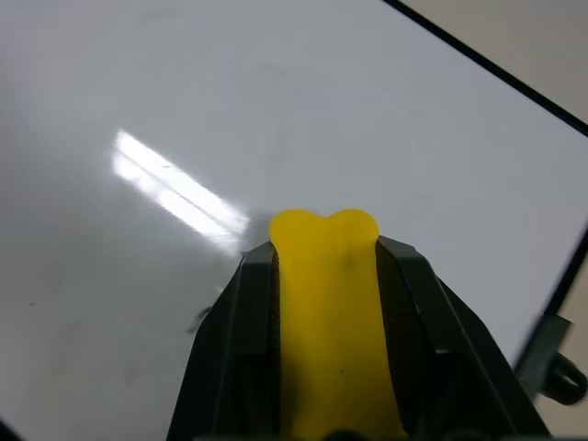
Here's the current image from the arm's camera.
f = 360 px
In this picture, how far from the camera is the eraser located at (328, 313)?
88 millimetres
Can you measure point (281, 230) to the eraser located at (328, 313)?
25 millimetres
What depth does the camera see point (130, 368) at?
108 millimetres
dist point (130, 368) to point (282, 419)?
55 millimetres
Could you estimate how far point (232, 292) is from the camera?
75 millimetres
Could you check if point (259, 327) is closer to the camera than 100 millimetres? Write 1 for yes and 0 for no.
1
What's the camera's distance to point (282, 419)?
77 millimetres
